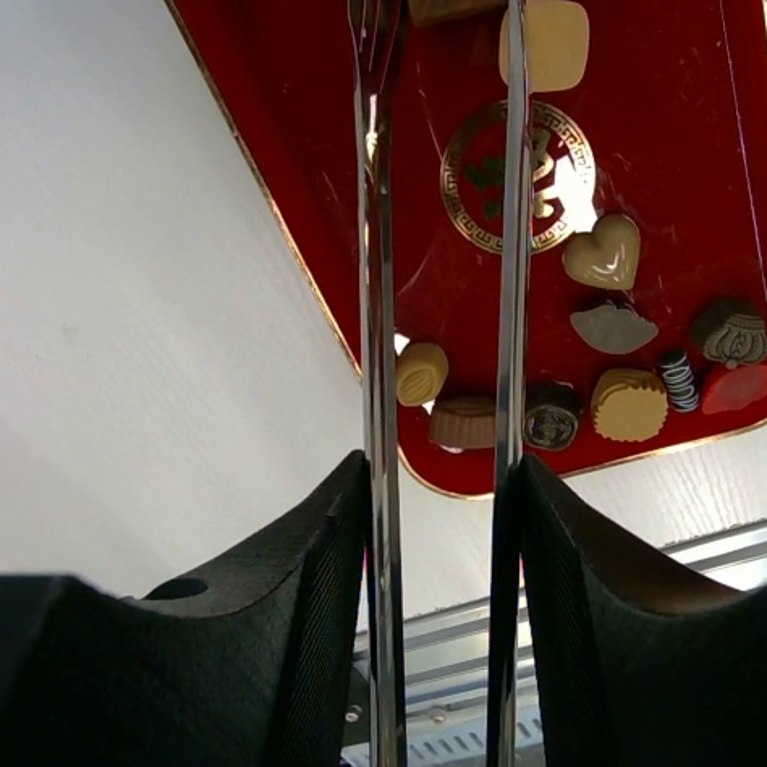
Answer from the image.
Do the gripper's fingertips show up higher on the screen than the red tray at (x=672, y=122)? No
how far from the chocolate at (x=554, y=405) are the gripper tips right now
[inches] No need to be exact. 5 inches
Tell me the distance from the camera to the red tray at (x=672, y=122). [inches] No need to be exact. 8 inches
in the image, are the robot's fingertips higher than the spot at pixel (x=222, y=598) Yes
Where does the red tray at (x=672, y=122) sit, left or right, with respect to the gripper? Right
